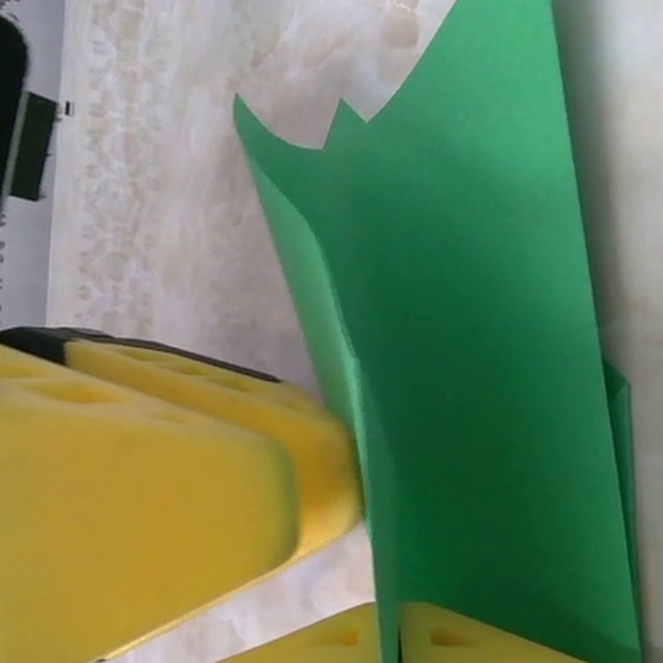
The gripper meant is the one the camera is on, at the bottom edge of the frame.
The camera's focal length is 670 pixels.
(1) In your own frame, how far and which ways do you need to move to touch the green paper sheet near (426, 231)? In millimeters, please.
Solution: right 5 millimetres, up 47 millimetres, forward 40 millimetres
